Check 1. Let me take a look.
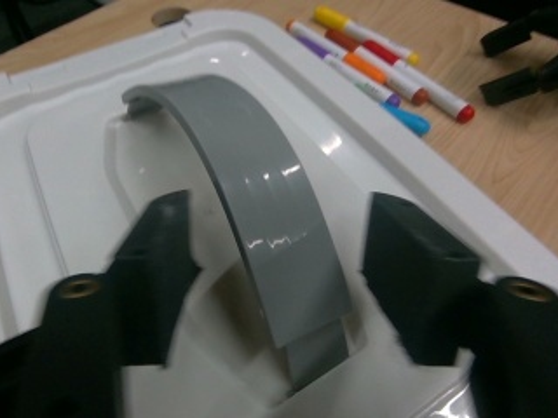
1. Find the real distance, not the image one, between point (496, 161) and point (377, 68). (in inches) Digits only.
5.4
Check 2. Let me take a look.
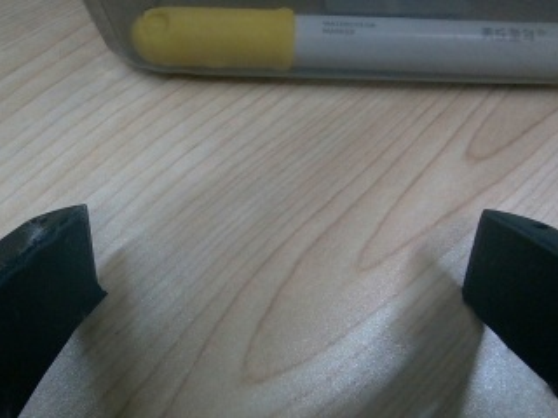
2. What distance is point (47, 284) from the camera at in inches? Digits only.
2.6
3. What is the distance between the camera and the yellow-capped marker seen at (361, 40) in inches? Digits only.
4.5
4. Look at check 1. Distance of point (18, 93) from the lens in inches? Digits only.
6.5
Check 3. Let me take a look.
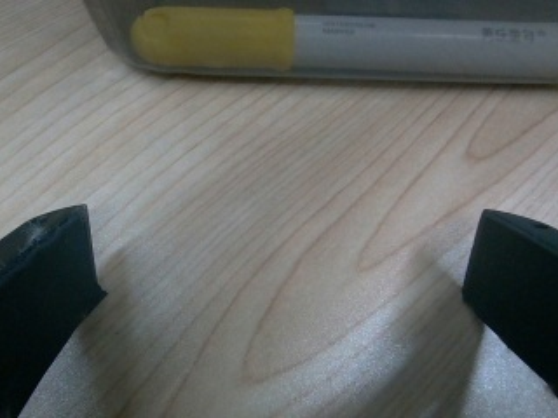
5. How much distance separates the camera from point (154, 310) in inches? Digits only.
3.6
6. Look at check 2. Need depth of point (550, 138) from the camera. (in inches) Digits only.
5.0
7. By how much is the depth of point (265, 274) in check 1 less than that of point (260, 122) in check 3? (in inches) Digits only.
0.9
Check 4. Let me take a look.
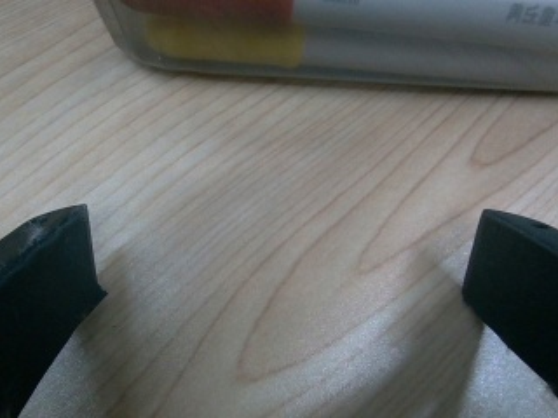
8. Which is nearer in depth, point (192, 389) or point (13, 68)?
point (192, 389)
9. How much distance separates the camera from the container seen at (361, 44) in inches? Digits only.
4.4
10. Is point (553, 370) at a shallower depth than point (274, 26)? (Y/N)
Y
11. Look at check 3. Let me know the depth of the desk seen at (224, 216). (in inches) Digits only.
4.1
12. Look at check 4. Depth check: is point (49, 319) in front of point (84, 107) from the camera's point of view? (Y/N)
Y
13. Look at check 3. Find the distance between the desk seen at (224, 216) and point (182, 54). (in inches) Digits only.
2.0
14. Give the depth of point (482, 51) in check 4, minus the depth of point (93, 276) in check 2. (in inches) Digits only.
1.3
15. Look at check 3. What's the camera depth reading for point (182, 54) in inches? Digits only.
4.4
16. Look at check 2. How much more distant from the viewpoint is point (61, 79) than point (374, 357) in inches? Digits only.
1.0
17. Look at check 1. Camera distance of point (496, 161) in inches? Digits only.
13.1
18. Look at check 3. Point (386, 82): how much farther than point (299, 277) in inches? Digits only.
1.2
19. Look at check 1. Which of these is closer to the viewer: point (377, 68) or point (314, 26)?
point (377, 68)
